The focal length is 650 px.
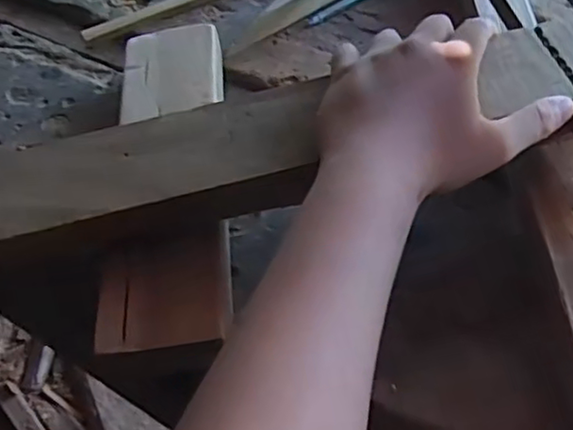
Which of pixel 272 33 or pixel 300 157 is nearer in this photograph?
pixel 300 157

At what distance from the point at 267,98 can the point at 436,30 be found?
0.112 meters

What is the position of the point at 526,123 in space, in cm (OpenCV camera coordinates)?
(13.2, -5.1, 35.3)

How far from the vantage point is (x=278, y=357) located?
25.0 centimetres

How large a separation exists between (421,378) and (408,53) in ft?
0.607

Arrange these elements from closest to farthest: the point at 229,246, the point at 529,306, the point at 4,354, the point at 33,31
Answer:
the point at 529,306 → the point at 229,246 → the point at 33,31 → the point at 4,354

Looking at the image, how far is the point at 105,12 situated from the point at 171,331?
1.186 feet

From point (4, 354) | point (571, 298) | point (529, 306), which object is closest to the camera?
point (571, 298)

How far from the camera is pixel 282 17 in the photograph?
0.564 meters

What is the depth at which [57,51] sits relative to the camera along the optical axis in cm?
58.4

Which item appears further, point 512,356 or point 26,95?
point 26,95

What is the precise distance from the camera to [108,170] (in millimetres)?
391

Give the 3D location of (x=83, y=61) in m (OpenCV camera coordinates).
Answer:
(-0.182, -0.138, 0.574)

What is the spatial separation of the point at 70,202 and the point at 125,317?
75 millimetres

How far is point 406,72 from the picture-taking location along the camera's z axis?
0.354 meters

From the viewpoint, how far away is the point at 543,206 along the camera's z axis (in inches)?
14.94

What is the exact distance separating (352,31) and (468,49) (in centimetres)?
21.4

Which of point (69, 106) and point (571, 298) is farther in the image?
point (69, 106)

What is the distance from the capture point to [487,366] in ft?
1.224

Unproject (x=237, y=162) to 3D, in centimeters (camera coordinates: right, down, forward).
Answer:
(-2.8, -3.1, 37.6)

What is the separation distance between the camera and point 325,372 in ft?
0.814

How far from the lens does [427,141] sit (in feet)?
1.088

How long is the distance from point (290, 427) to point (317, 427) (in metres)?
0.012
